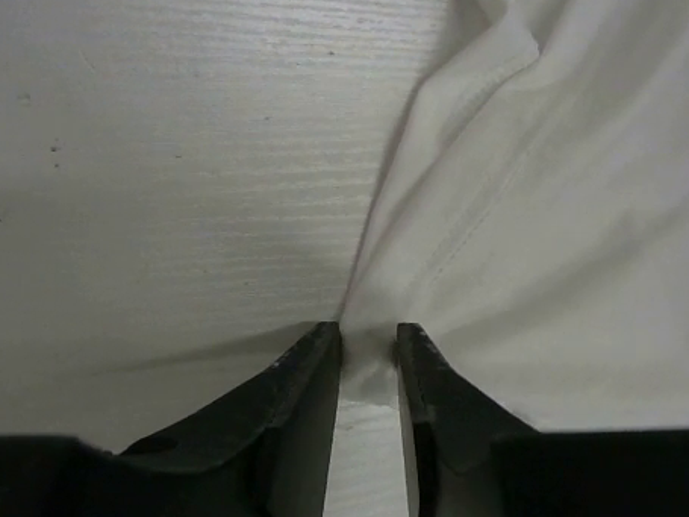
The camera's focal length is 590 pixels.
For the spot at column 439, row 141 versus the spot at column 305, row 487, closer to the camera is the spot at column 305, row 487.
The distance between the lens and the spot at column 289, row 78 is 13.8 centimetres.
For the spot at column 657, row 228 versus the spot at column 135, row 473, closer to the camera is the spot at column 135, row 473.
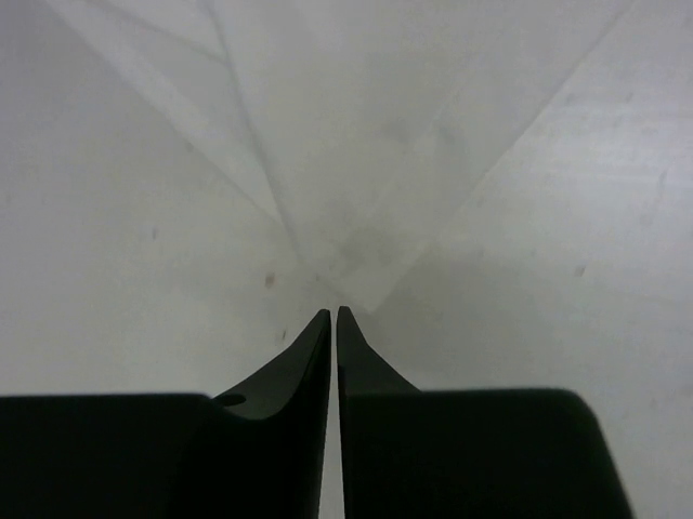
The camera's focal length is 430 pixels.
The distance between the lens and the spot at column 326, row 231 is 18.8 centimetres.
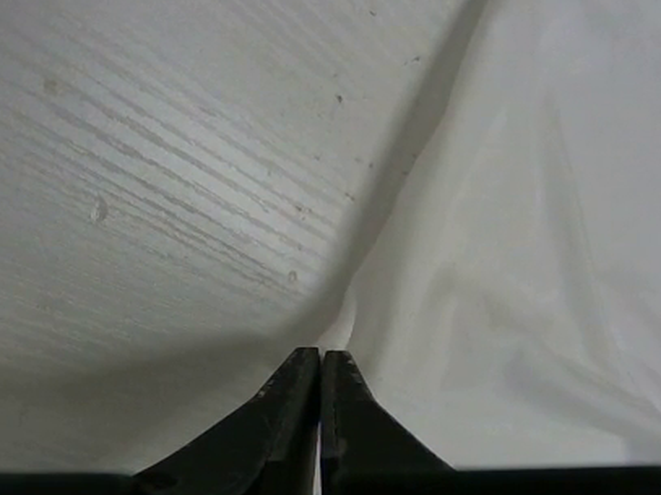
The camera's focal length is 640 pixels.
The distance between the lens and the spot at column 20, row 177 is 11.9 centimetres.
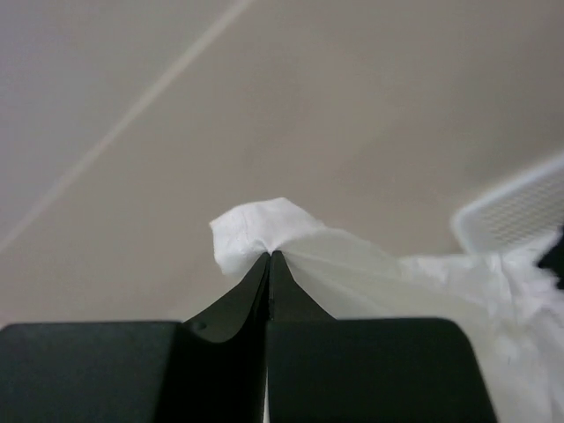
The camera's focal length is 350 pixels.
The distance between the lens and the spot at column 196, row 76 is 46.2 centimetres.
